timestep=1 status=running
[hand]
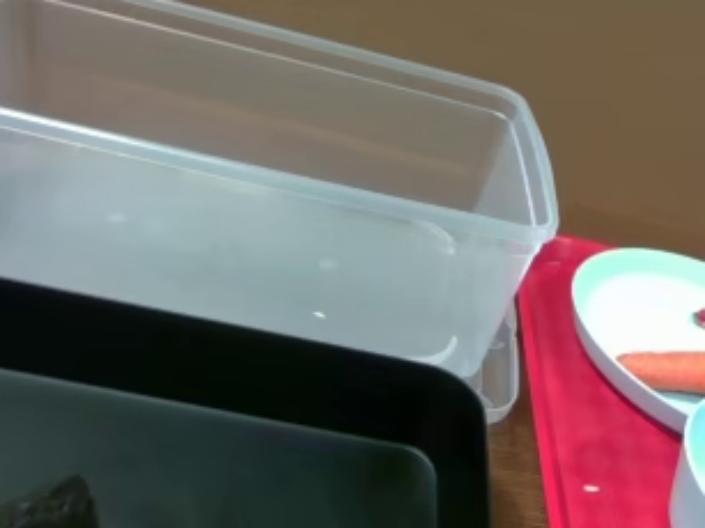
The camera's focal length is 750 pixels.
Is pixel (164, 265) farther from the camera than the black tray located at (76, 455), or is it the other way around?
Pixel (164, 265).
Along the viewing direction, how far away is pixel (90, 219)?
13.6 inches.
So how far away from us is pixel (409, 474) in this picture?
12.6 inches.
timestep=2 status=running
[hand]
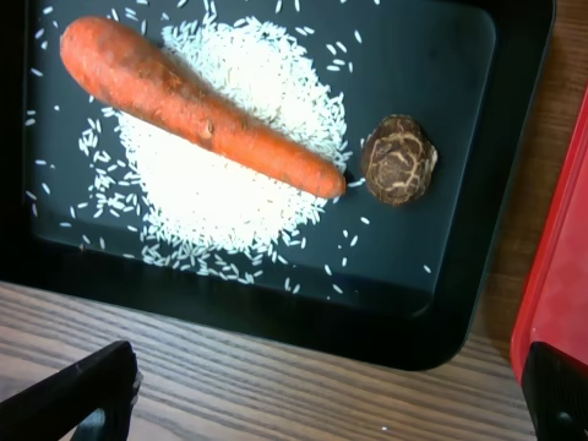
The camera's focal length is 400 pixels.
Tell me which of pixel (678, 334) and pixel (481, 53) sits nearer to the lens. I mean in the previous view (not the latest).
Pixel (678, 334).
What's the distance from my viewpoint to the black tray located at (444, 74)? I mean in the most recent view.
7.6 inches.
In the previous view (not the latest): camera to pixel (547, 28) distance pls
21.5 inches.
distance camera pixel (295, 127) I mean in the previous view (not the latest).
19.1 inches.
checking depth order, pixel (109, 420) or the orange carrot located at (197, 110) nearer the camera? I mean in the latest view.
Pixel (109, 420).
